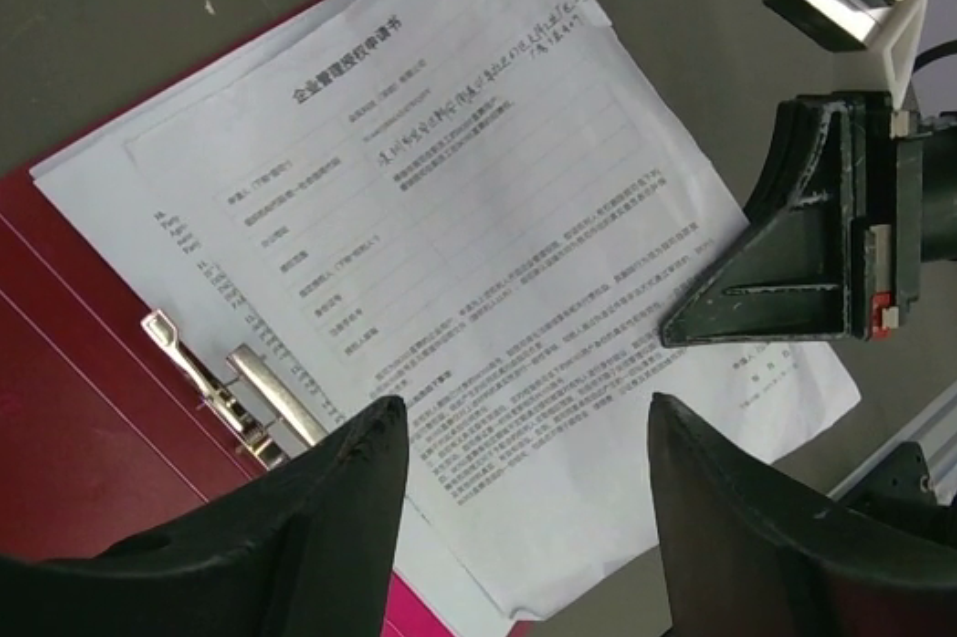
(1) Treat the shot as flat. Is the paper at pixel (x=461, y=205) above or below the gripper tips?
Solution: above
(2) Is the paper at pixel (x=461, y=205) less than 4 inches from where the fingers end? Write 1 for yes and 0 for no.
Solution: 0
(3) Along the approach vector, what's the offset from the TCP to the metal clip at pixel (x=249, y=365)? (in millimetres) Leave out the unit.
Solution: 99
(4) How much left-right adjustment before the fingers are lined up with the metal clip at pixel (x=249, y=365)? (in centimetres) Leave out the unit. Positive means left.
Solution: +11.8
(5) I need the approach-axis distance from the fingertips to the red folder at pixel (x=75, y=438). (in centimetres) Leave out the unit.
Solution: 5.9
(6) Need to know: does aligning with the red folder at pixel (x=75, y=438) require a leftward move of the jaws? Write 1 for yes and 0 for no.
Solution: 1
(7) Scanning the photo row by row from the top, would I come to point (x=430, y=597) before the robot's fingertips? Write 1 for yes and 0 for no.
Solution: 0
